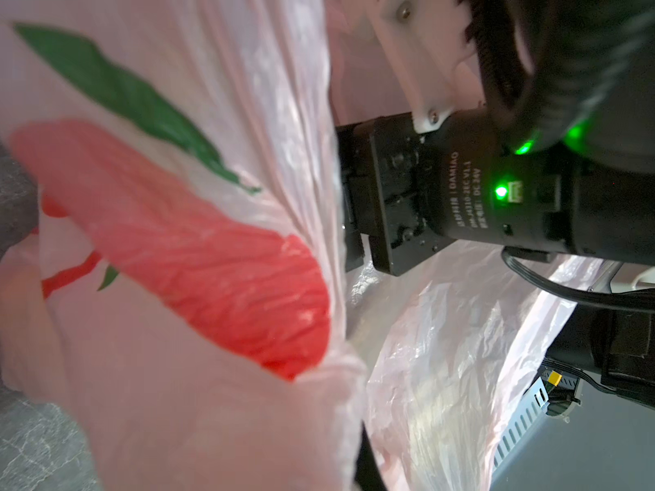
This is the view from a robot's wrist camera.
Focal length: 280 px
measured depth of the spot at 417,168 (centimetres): 12.3
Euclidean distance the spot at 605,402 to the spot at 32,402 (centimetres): 60.0
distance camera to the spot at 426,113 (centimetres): 11.7
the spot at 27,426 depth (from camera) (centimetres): 17.5
